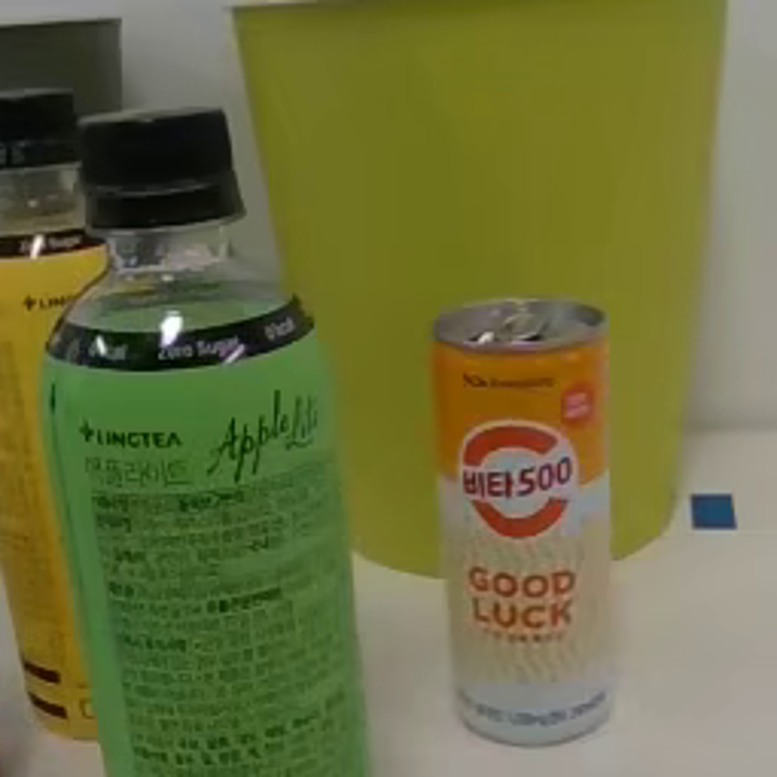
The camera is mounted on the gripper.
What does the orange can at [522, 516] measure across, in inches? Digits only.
2.0

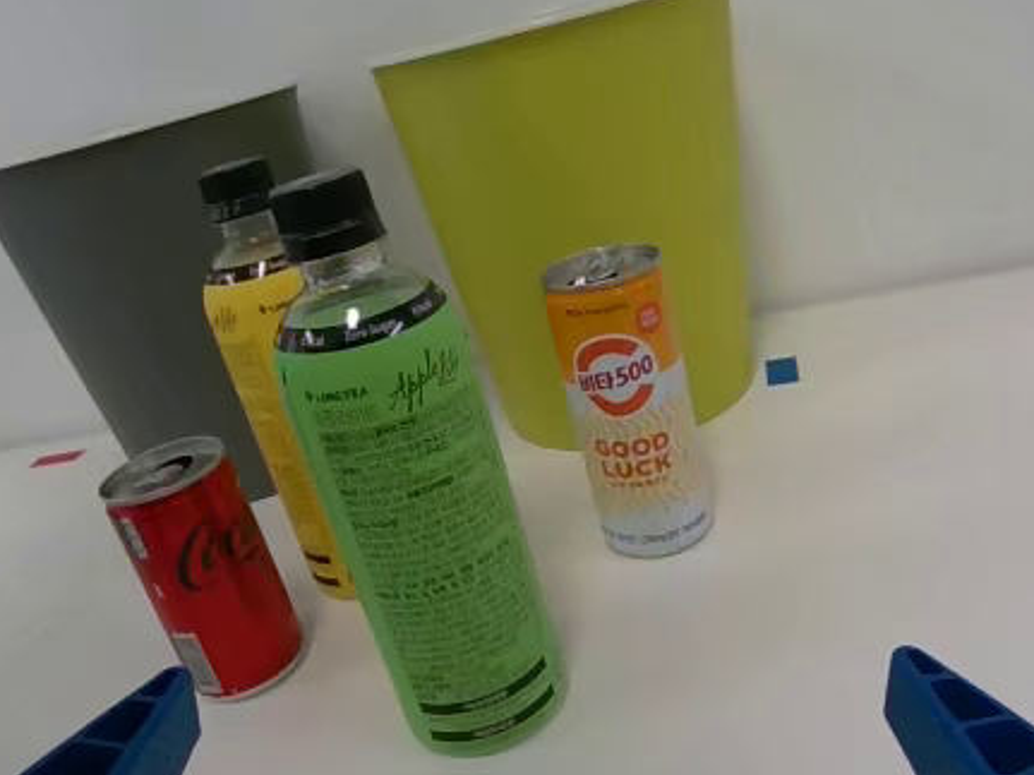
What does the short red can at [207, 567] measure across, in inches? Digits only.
2.0

